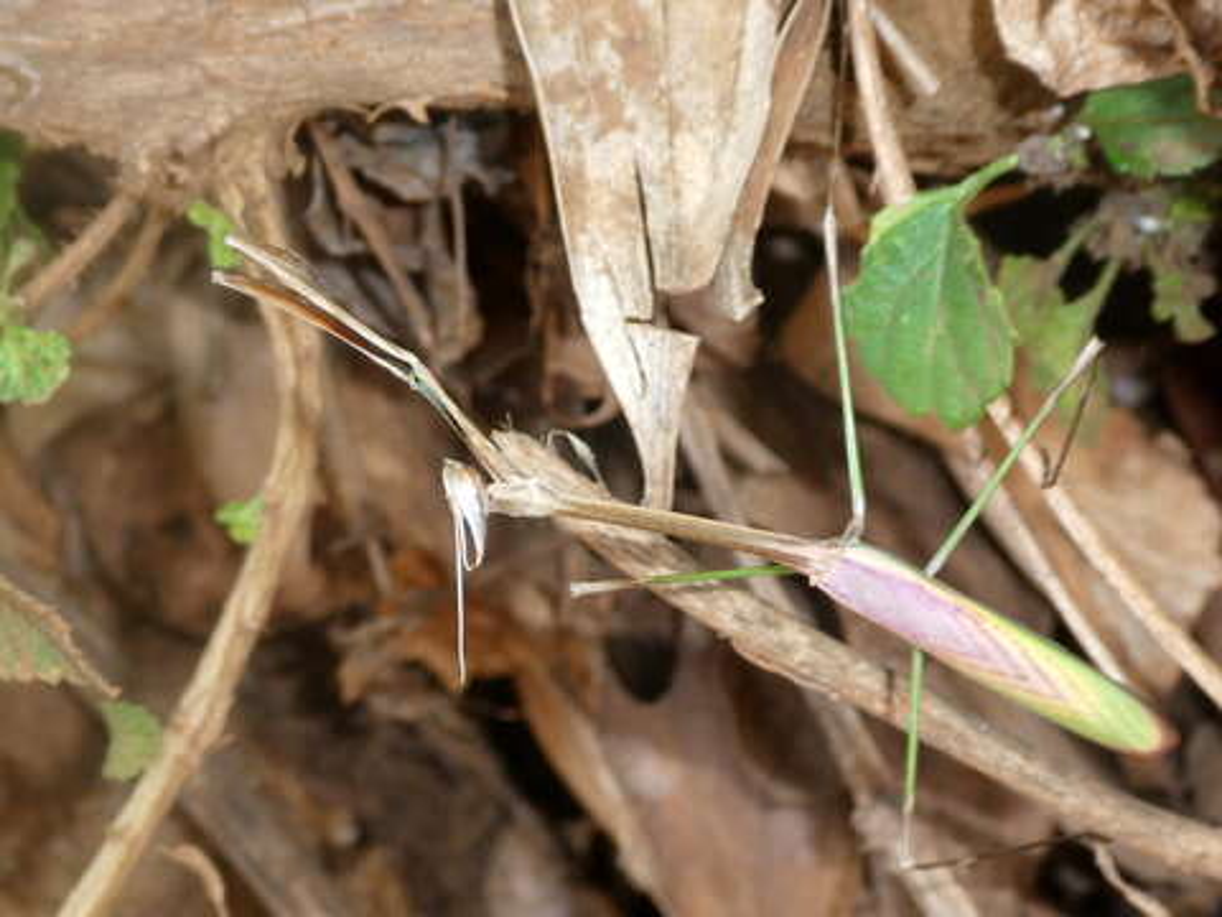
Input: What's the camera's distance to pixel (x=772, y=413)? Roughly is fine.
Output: 21 centimetres, roughly.
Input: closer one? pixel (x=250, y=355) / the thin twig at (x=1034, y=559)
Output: The thin twig at (x=1034, y=559), I think.
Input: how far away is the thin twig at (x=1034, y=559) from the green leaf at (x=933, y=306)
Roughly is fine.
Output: I get 3 centimetres.
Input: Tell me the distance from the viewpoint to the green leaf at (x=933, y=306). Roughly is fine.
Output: It's roughly 16 centimetres from the lens.
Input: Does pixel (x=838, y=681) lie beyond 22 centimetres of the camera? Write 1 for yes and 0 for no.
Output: 0
